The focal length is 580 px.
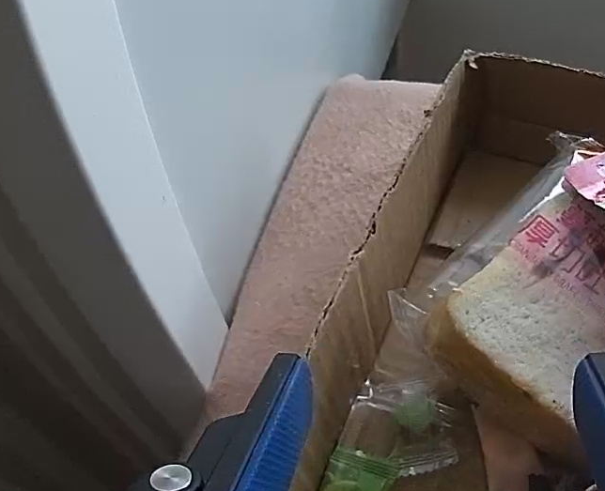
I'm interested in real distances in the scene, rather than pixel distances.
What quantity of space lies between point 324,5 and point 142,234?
24.0 centimetres

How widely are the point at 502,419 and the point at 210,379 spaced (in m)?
0.119

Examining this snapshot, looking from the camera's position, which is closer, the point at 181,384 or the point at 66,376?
the point at 181,384

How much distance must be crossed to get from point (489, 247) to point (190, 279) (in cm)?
11.0

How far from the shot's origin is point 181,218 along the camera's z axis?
20.4 centimetres

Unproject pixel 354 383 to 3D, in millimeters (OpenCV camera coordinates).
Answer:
(18, 51, 211)

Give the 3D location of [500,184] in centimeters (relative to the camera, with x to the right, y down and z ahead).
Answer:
(10.1, -3.1, 28.4)

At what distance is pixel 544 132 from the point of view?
279 millimetres

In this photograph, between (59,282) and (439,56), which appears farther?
(439,56)

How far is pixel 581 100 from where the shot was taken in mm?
258

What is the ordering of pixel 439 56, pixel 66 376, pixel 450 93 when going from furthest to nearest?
1. pixel 439 56
2. pixel 66 376
3. pixel 450 93

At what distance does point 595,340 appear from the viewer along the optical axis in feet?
0.571

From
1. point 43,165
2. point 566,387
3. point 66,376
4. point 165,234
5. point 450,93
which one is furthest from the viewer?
point 66,376

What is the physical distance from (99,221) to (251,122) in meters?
0.131

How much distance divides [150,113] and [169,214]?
0.035m

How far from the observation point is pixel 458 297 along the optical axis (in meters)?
0.182

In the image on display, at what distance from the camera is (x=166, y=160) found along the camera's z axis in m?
0.197

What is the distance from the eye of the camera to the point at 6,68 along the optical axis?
117mm

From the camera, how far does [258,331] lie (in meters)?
0.257

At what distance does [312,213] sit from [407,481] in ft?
0.492

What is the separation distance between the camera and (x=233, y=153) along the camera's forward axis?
25.6cm

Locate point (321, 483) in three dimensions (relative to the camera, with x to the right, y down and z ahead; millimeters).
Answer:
(4, 84, 193)

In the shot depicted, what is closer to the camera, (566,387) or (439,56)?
(566,387)
